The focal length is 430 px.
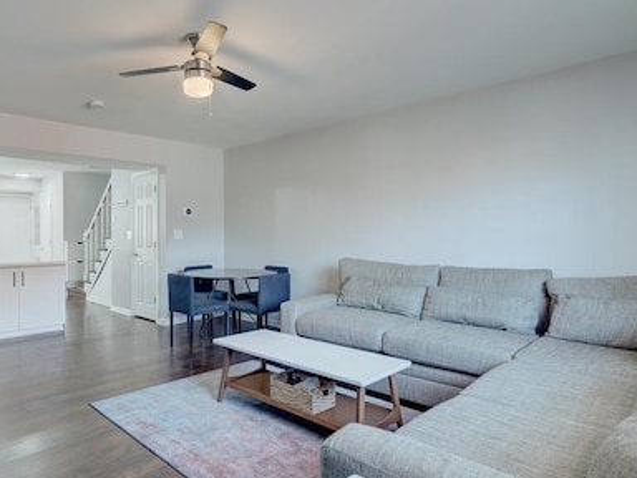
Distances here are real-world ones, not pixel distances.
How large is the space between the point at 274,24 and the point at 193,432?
8.43 feet

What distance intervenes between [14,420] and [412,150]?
13.5 ft

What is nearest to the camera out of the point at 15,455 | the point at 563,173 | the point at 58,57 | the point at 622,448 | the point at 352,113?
the point at 622,448

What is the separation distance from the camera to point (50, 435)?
7.94ft

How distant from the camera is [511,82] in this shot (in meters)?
3.95

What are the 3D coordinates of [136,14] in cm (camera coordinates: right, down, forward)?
(-104, -128, 228)

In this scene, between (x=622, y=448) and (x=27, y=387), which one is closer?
(x=622, y=448)

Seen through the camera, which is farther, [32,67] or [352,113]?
[352,113]

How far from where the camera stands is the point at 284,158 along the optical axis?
5.55m

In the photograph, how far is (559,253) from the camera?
3.77 m

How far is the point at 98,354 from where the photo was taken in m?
4.13

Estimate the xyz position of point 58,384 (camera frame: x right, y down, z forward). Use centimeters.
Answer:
(-218, 122, 325)

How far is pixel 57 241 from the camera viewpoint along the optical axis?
7789mm

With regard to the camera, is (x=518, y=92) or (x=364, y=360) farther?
(x=518, y=92)

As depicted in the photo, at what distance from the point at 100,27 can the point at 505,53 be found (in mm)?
2778

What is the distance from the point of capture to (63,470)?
2085mm

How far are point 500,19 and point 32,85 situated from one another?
3.47m

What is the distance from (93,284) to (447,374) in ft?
21.7

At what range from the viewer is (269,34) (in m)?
2.68

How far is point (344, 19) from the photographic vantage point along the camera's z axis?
2585 millimetres

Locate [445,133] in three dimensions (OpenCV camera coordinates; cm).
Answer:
(115, -100, 431)

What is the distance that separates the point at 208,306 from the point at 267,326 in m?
0.99

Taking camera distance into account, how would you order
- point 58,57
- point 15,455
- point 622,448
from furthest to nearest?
point 58,57 > point 15,455 > point 622,448
